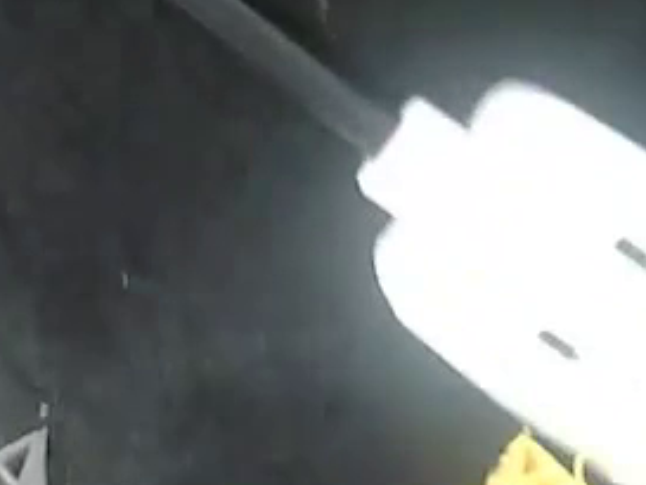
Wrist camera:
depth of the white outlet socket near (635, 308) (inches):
5.6
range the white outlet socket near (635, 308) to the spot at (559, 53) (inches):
1.3
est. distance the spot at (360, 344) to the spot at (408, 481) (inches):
0.8
